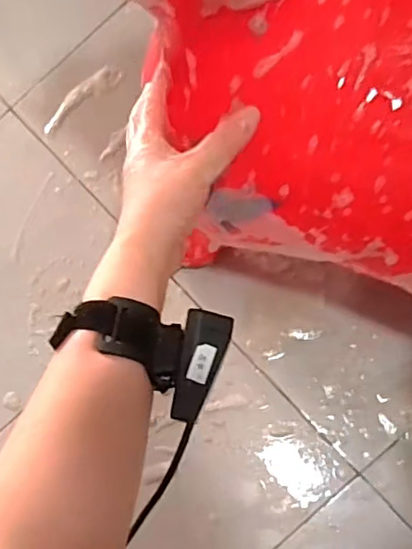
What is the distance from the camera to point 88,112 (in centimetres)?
70.9

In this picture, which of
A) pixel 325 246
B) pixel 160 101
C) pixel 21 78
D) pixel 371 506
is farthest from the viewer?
pixel 21 78

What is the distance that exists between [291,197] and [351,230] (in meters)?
0.055

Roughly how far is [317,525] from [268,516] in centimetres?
5.0

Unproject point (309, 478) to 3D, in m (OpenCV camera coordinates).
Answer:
(0.111, 0.219, 0.583)

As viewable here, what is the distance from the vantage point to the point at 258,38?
39.9cm

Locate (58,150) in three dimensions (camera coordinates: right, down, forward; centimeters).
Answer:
(-18.0, -14.4, 69.2)

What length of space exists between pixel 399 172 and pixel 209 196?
0.456 ft

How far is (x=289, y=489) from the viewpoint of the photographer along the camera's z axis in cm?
58.0

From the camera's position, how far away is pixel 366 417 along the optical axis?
1.952 ft

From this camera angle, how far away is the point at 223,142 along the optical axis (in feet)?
1.215

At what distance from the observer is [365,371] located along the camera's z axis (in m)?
0.616

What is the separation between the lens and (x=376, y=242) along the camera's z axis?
458 mm

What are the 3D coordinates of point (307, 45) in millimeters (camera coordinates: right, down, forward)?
(63, -143, 408)

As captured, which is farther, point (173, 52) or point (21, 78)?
point (21, 78)

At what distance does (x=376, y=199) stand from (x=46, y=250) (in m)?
0.378

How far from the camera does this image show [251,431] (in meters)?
0.603

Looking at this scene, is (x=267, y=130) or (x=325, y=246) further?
(x=325, y=246)

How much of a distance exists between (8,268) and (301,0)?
41.1 centimetres

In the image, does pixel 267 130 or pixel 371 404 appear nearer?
pixel 267 130

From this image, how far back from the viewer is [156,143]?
1.235 ft

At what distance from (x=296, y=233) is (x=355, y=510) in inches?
11.84

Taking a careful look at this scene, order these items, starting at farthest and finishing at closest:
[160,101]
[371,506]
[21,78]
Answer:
[21,78] → [371,506] → [160,101]
